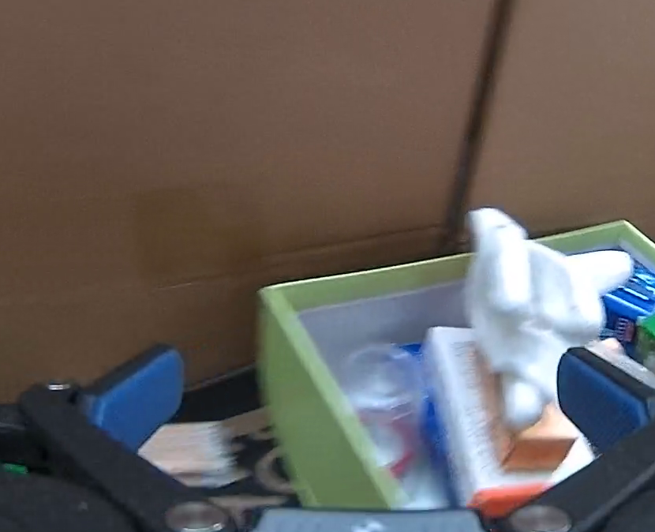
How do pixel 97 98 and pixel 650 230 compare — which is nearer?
pixel 97 98

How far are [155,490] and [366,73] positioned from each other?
270 millimetres

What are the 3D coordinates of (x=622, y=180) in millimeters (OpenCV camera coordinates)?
(244, -68, 440)

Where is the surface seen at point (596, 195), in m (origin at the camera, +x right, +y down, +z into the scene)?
(0.216, -0.054, 0.435)

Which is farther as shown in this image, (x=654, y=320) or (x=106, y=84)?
(x=654, y=320)

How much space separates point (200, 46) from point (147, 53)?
0.085 feet

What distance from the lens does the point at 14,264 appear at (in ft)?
0.900

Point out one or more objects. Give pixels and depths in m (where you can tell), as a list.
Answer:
- blue pack [641,300]: 0.326 m
- green box [286,367]: 0.292 m
- white glove [531,304]
- flat pinkish packet [192,450]: 0.303 m

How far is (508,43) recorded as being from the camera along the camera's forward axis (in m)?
0.324

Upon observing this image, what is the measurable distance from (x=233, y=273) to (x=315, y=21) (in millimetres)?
148

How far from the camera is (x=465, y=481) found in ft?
0.791

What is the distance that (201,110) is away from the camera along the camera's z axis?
0.907 feet

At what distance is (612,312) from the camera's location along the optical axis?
1.076 feet

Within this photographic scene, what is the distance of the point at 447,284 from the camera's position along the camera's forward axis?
353 millimetres

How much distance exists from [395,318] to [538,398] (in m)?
0.129

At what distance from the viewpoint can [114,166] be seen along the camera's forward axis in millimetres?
272

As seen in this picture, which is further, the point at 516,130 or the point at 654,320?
the point at 516,130

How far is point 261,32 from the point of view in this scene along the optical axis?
0.872ft
